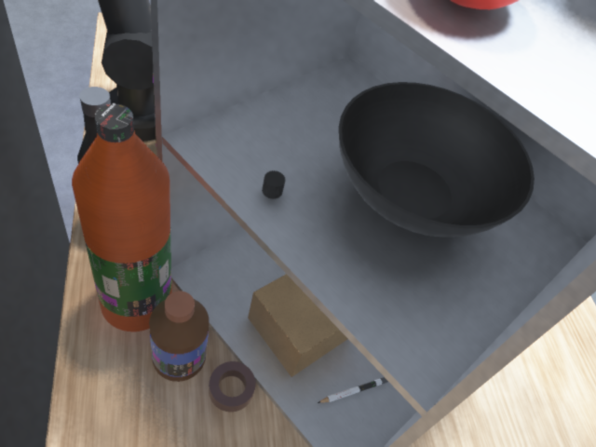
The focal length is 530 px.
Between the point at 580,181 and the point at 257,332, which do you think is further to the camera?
the point at 257,332

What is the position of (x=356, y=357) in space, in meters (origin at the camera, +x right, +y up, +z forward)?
(0.074, -0.170, 0.680)

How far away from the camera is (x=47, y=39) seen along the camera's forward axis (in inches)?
86.08

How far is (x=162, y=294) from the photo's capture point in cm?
62.8

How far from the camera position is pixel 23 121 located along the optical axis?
1130 millimetres

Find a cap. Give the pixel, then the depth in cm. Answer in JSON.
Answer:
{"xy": [273, 184], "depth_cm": 48.0}

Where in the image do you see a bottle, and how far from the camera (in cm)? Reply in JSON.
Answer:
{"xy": [179, 336], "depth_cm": 55.7}

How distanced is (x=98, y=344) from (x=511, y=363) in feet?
1.767

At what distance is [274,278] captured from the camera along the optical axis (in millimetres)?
730

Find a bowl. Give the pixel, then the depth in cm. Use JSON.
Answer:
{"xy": [433, 159], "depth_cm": 55.6}

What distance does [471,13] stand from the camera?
0.879 ft

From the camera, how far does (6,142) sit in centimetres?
100.7

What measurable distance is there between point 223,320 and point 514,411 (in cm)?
39.0

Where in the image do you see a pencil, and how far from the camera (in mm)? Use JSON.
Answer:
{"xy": [354, 390], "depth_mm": 645}

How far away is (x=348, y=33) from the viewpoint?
24.44 inches

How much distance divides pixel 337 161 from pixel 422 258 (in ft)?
0.430

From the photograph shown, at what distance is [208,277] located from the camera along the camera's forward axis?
713 millimetres

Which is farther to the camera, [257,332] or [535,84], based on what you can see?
[257,332]

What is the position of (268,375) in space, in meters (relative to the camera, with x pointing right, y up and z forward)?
(-0.035, -0.184, 0.645)

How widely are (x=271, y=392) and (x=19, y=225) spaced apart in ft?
2.381

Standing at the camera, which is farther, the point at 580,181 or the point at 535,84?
the point at 580,181
